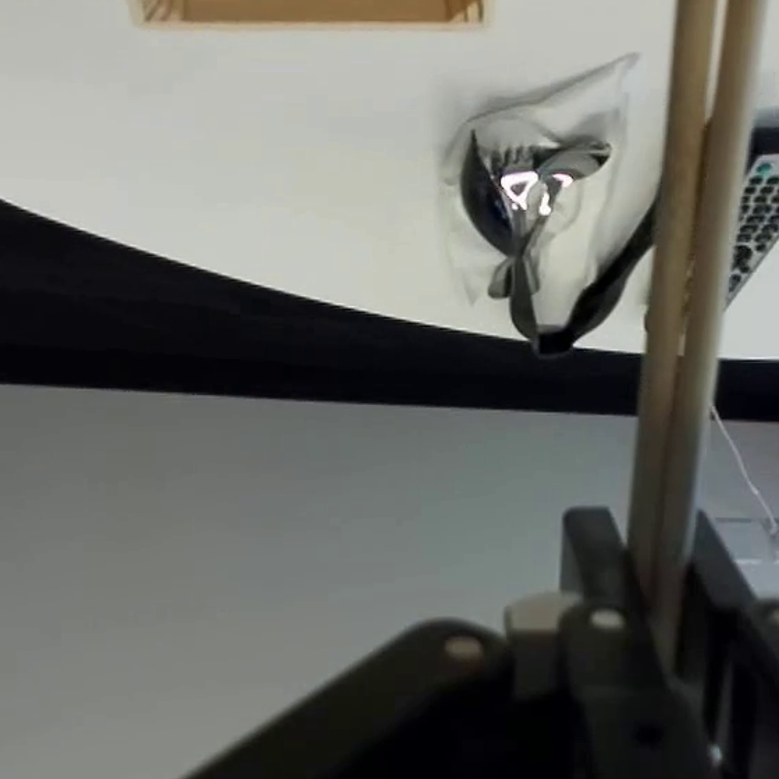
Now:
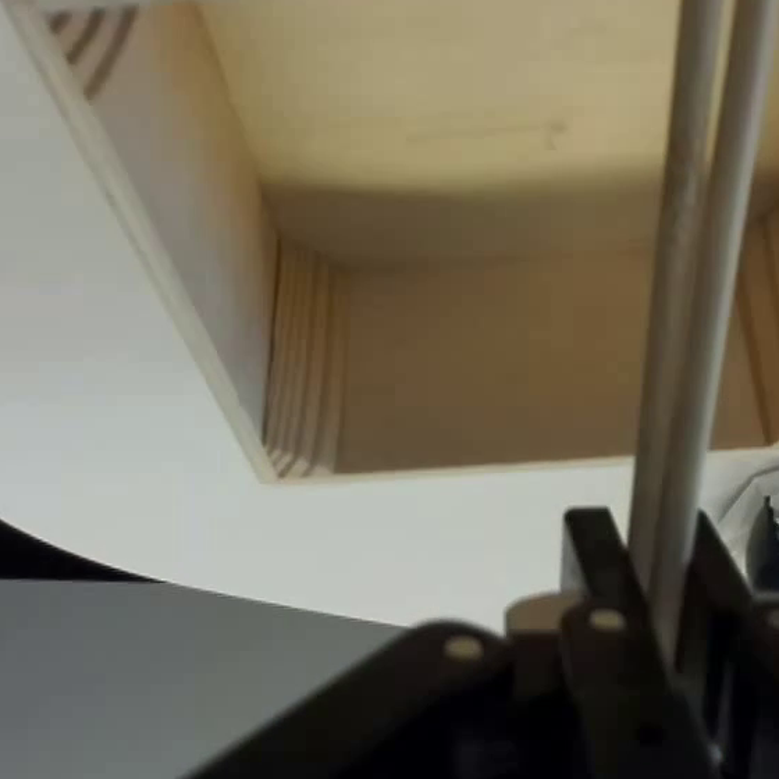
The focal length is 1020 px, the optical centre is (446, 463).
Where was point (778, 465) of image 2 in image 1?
[485, 110]
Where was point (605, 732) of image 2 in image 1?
on the gripper
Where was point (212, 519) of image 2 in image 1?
[67, 132]
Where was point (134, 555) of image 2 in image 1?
out of view
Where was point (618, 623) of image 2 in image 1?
on the gripper
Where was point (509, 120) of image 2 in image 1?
out of view
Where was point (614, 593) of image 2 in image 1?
on the gripper
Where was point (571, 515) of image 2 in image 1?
on the gripper
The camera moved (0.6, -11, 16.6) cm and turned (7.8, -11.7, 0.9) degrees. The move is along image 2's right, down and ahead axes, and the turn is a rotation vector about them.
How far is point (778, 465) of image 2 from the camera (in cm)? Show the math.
Same point in image 1: (485, 110)
Lens distortion: small
Corrected for the turn = (485, 110) rotated by (-7.8, 11.7, -0.9) degrees = (689, 250)
Parallax in y = 250 - 465 = -215 px
Pixels from centre = 250 - 463 = -213 px
Depth = (focal length * move down - pixels from centre * move ahead) / parallax = (1020 * (-11) - (-213) * 16.6) / (-215) = (-11220 - (-3535.8)) / (-215) = -7684.2 / (-215) = 35.7 cm
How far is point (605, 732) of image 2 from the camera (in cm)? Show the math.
Same point in image 1: it moves with the camera, so can't triangulate
Depth ~ 9.8 cm
